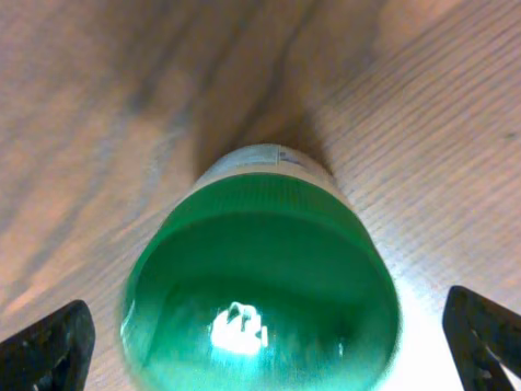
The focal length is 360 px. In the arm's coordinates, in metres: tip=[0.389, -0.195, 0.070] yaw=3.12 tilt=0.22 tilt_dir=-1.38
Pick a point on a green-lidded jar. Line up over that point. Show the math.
Green-lidded jar: at (261, 305)
Going straight down, the gripper lands at: (258, 325)
Error right in the image ≈ 0.002 m
Error up in the image ≈ 0.016 m
Image right, in the arm's axes = (cos(yaw), sin(yaw)) = (cos(3.12), sin(3.12)) = (-1.000, 0.022)
Image up, in the arm's axes = (-sin(yaw), cos(yaw)) = (-0.022, -1.000)
Move = error right × image right + error up × image up = 0.002 × (-1.000, 0.022) + 0.016 × (-0.022, -1.000) = (-0.002, -0.016) m
Target = tip + move = (0.389, -0.195) + (-0.002, -0.016) = (0.387, -0.211) m
Distance to move = √((-0.002)² + (-0.016)²) = 0.016 m
Lined up to begin with (within 0.02 m)? 0.016 < 0.02, so yes
